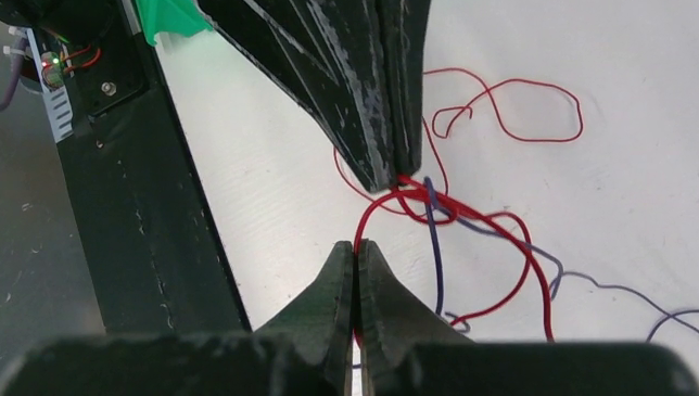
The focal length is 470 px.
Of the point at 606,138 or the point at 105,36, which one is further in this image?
the point at 105,36

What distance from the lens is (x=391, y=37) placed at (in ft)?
0.350

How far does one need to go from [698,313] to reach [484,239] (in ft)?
0.509

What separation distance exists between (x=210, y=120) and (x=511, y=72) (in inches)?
10.71

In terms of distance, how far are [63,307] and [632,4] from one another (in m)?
0.567

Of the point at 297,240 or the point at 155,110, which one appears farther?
the point at 155,110

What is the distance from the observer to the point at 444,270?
1.210 feet

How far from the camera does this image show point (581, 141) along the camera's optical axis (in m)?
0.359

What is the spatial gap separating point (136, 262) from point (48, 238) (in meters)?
0.105

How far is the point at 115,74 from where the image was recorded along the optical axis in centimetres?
46.7

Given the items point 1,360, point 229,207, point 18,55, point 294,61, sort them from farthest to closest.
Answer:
1. point 18,55
2. point 1,360
3. point 229,207
4. point 294,61

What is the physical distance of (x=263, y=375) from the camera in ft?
0.105

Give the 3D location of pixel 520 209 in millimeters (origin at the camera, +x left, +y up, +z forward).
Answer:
(-134, -9, 362)

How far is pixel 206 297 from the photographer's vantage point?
1.360 ft

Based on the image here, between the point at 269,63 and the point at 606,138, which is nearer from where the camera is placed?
the point at 269,63

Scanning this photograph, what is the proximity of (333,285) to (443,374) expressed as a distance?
2.84 inches

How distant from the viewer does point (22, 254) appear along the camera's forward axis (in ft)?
1.542

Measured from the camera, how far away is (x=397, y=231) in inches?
15.07

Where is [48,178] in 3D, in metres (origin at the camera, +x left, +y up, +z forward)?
(0.303, 0.020, 0.476)

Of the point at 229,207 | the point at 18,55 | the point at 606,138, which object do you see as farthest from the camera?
the point at 18,55

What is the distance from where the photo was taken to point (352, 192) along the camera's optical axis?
397mm

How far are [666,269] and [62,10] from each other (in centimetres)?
54.7

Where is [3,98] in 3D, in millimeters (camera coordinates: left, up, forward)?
(364, 105, 497)
